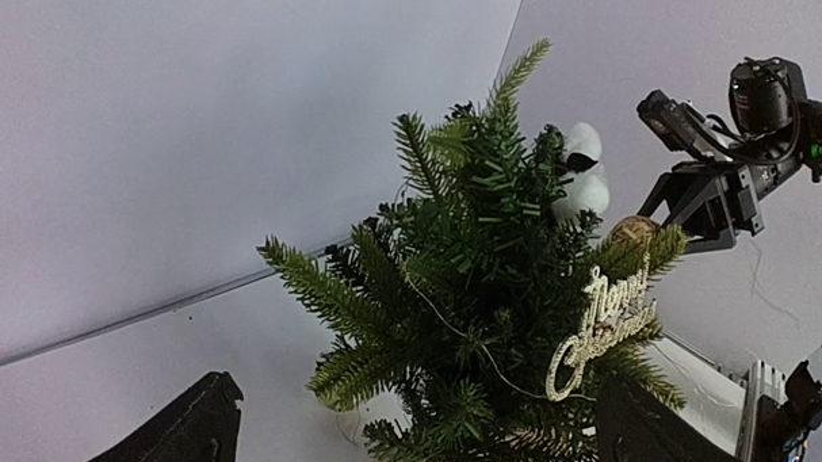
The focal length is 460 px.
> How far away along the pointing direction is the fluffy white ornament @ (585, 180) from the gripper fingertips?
15.1 centimetres
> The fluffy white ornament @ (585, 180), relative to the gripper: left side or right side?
right
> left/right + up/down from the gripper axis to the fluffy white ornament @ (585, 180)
right by 8.9 centimetres; down by 2.2 centimetres
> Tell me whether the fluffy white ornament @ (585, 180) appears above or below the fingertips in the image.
above
